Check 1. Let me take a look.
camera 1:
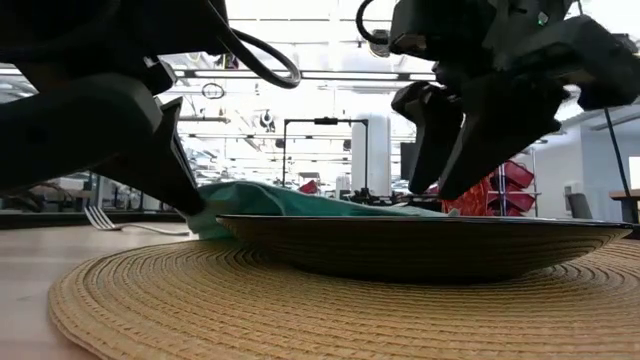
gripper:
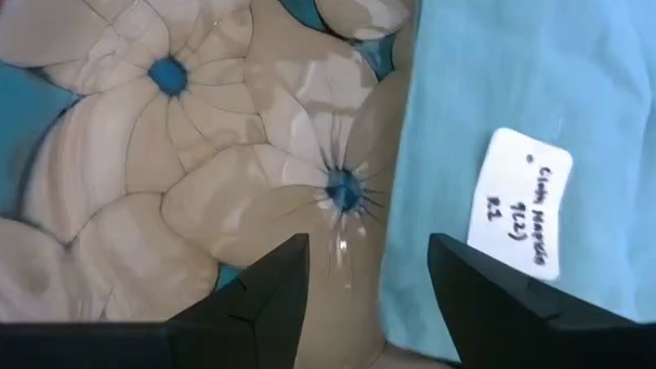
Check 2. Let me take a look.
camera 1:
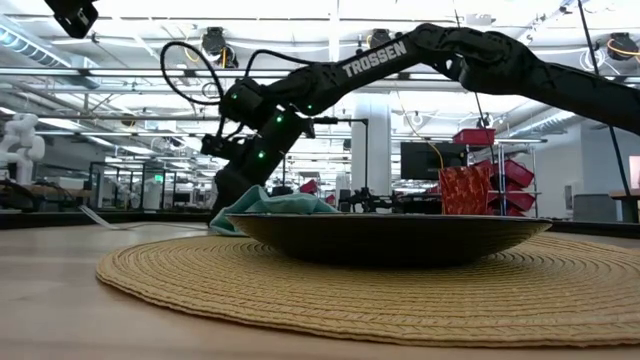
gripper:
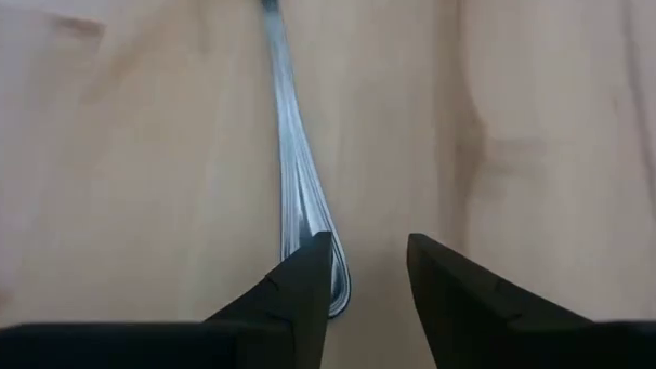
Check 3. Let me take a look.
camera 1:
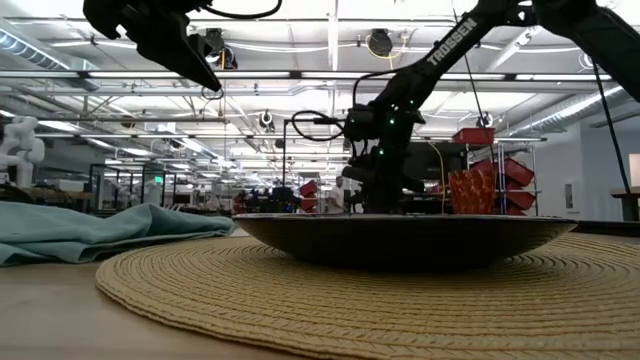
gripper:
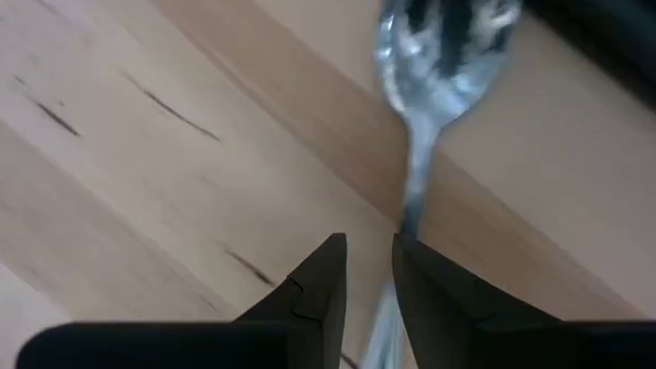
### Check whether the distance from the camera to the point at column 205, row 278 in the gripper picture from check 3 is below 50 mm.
nope

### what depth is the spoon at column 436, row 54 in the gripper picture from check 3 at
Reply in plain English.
Approximately 111 mm.

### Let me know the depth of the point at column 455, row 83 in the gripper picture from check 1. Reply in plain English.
About 141 mm from the camera.

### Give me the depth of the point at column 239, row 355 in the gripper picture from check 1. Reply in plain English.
Somewhere near 49 mm.

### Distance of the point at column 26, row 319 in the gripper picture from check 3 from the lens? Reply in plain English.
136 mm, roughly.

